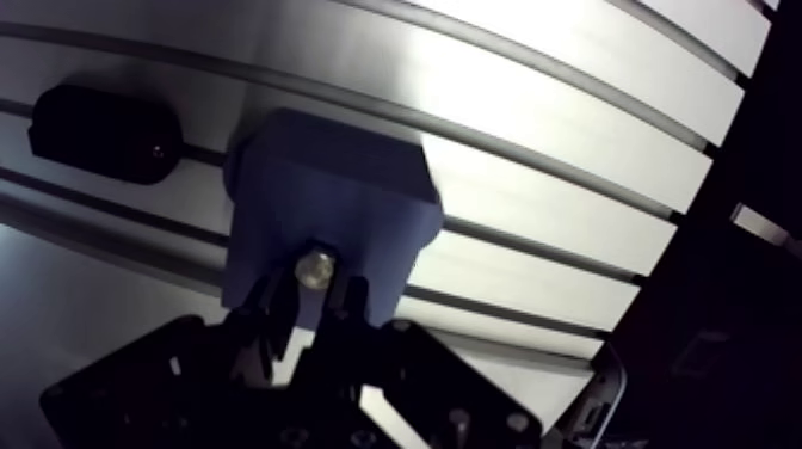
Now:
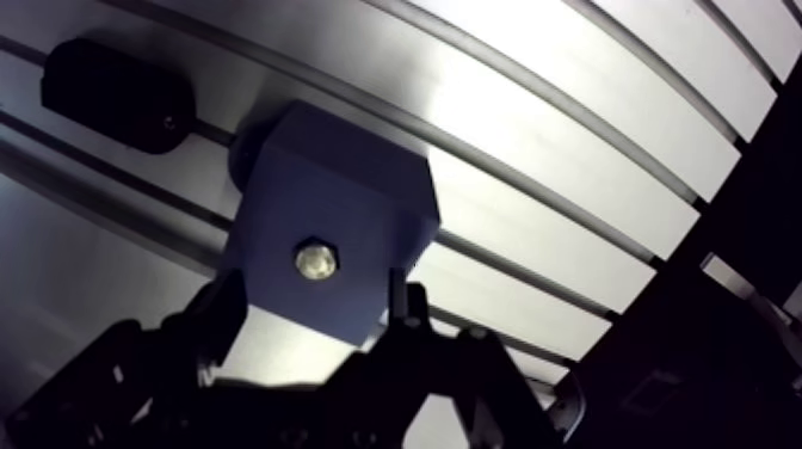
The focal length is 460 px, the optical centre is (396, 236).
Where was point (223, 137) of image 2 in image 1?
[215, 158]
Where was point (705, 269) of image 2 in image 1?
[736, 221]
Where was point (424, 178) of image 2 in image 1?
[419, 166]
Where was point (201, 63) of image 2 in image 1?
[180, 88]
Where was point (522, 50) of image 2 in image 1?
[497, 20]
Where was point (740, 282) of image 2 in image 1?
[773, 229]
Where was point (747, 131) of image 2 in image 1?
[747, 66]
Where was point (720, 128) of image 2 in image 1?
[719, 68]
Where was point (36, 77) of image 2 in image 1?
[24, 128]
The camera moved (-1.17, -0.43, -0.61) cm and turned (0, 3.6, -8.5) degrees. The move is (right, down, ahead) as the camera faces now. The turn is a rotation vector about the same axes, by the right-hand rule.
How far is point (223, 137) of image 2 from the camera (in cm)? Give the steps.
In image 1: (215, 158)
Lens distortion: too large to triangulate
Depth by eye ≈ 23.7 cm
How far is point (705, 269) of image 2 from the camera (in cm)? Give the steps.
In image 1: (736, 221)
Lens distortion: too large to triangulate
Depth by eye ≈ 147.4 cm
